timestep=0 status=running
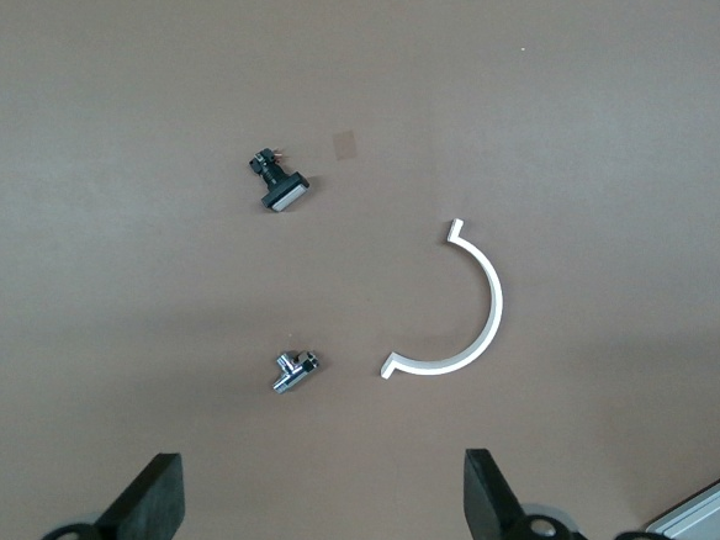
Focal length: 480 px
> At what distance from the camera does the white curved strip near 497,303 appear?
52.5 centimeters, roughly.
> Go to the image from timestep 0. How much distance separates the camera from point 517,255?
About 53.4 centimeters.
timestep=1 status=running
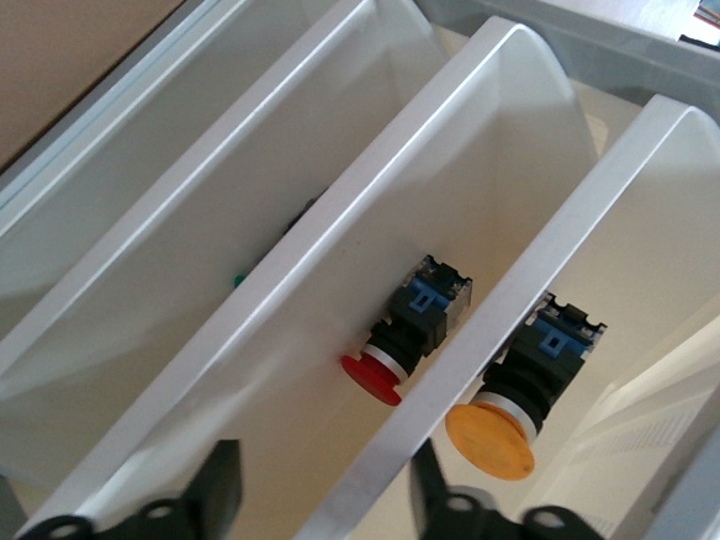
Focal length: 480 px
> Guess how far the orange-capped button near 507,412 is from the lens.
It's 18.4 centimeters away.
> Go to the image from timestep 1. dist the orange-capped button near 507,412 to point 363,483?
About 7.7 centimeters apart.
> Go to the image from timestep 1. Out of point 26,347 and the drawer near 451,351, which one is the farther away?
Point 26,347.
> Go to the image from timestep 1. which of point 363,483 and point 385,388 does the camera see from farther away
Point 385,388 is farther.
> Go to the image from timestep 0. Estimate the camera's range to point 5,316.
Around 57.1 centimeters.
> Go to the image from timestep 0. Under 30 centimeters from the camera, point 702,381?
No.
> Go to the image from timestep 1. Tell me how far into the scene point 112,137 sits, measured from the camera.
Around 22.3 centimeters.
